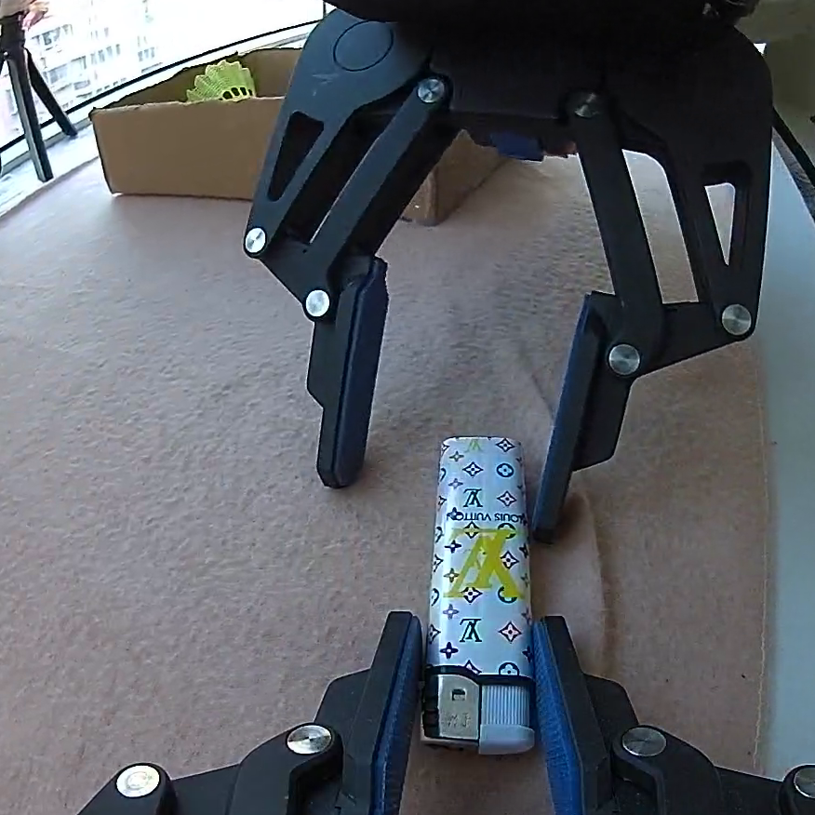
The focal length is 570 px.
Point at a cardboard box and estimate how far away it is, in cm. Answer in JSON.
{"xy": [185, 144], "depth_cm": 26.2}
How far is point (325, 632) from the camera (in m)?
0.128
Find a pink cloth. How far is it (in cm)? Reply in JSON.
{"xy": [55, 498], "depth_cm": 14.8}
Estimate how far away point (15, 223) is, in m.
0.295
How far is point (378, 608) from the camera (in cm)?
13.3
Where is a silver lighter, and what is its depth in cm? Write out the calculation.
Pixel: (480, 581)
Edges: (429, 595), (530, 595)
Span in pixels = 530 − 429 = 101 px
Real span ≈ 2.3 cm
Distance = focal length × real span / span in pixels = 570 × 2.3 / 101 = 13.0 cm
